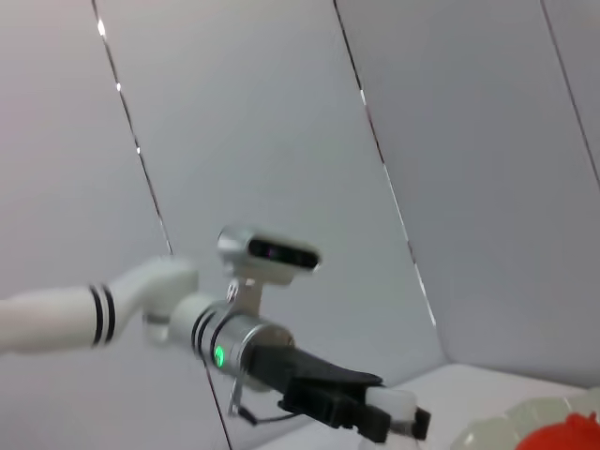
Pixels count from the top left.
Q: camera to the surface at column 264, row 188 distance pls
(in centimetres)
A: approximately 94.1 cm
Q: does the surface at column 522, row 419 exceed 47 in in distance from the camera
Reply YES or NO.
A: NO
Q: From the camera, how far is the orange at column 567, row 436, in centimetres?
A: approximately 48.0 cm
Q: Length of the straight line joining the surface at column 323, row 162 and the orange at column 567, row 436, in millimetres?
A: approximately 604 mm
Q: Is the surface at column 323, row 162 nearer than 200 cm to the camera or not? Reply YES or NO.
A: YES
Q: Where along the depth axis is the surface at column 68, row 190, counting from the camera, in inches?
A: approximately 33.3 in
